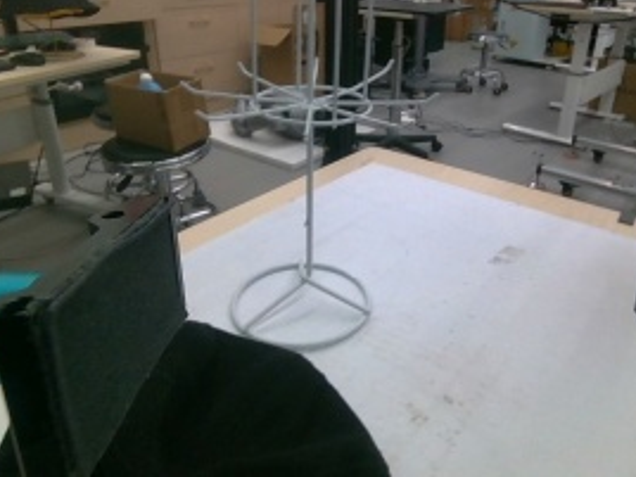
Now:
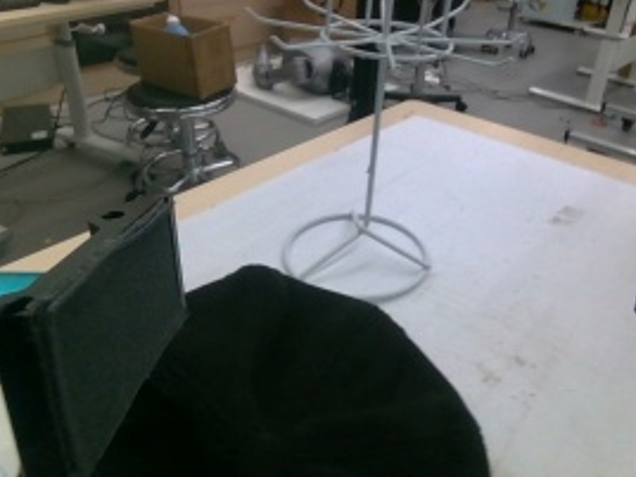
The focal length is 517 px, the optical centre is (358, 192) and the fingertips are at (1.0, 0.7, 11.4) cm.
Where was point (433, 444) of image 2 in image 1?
out of view
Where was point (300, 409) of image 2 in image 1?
[208, 456]
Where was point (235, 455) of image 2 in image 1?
out of view
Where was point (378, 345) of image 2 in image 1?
[294, 392]
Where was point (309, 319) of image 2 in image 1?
[231, 370]
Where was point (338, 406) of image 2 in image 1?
[247, 452]
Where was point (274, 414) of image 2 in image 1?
[180, 461]
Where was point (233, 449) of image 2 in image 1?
out of view
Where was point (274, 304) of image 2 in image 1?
[195, 359]
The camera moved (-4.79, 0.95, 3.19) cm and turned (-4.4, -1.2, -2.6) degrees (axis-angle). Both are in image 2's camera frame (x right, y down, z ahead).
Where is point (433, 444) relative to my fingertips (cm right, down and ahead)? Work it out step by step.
Match in image 1: out of view, so can't triangulate
Estimated depth ~ 24.0 cm
Right of the camera = (x - centre x) * depth / focal length = (433 - 358) * 24.0 / 517 = 3.5 cm
Down from the camera = (y - centre y) * depth / focal length = (444 - 192) * 24.0 / 517 = 11.7 cm
Offset = (right, down, depth) - fingertips = (3.5, 11.7, 24.0) - (1.0, 0.7, 11.4) = (2.5, 11.0, 12.6) cm
Between the fingers? no
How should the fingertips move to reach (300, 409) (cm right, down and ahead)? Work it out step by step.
Match in image 1: (208, 456)
Lens distortion: small
Corrected for the turn = (208, 456) rotated by (4.4, 1.2, 2.6) degrees = (214, 400)
Parallax in x = 214 - 300 = -86 px
Pixels from centre = 214 - 358 = -144 px
Depth = (focal length * move right - pixels from centre * move ahead) / parallax = (517 * (-4.79) - (-144) * 3.19) / (-86) = (-2476.43 - (-459.36)) / (-86) = -2017.07 / (-86) = 23.5 cm
Right of the camera = (x - centre x) * depth / focal length = (300 - 358) * 23.5 / 517 = -2.6 cm
Down from the camera = (y - centre y) * depth / focal length = (409 - 192) * 23.5 / 517 = 9.9 cm
Offset = (right, down, depth) - fingertips = (-2.6, 9.9, 23.5) - (1.0, 0.7, 11.4) = (-3.6, 9.2, 12.1) cm
Between the fingers? no
